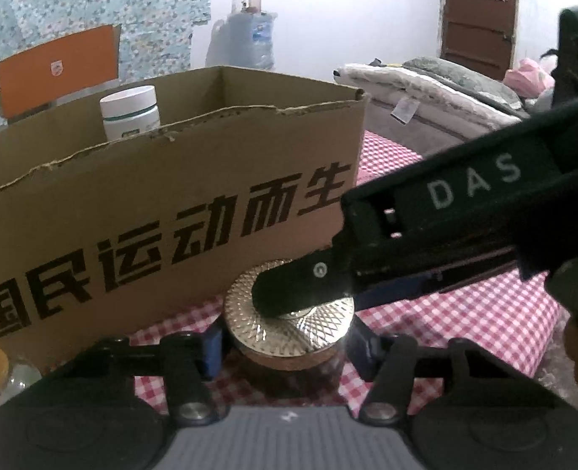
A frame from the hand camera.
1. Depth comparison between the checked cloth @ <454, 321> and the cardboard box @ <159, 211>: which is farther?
The checked cloth is the more distant one.
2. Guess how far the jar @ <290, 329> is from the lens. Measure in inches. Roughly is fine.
It's about 5 inches away.
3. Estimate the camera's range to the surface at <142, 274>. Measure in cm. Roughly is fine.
About 15 centimetres from the camera.
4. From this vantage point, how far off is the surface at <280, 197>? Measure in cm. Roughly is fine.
Its depth is about 18 centimetres.
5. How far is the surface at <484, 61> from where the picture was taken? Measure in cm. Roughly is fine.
Around 210 centimetres.
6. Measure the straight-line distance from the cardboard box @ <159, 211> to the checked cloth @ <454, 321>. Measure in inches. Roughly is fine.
About 7 inches.
